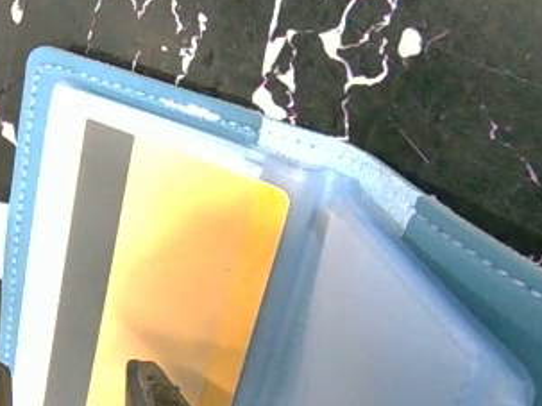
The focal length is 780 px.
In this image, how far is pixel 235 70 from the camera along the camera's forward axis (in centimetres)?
15.9

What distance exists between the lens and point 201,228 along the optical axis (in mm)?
159

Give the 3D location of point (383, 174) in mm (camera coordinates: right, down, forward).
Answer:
(18, -5, 142)

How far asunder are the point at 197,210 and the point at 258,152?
0.67 inches

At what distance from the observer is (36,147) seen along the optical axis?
0.580 feet

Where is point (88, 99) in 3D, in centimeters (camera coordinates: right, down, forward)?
(-3.9, -2.2, 16.4)

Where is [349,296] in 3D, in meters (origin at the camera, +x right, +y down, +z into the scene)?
(0.013, 0.016, 0.140)

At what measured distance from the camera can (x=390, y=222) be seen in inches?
5.62

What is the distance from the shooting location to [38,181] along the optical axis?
0.575 feet

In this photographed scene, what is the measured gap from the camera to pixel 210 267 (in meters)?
0.160

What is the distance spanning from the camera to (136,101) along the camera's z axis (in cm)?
16.3

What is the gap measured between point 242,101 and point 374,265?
0.047m

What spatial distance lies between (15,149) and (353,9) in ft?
0.295

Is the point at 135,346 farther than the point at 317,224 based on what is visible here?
Yes

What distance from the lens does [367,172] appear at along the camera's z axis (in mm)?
146

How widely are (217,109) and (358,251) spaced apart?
0.138ft

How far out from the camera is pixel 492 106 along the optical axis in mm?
141

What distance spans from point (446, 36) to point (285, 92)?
3.0cm
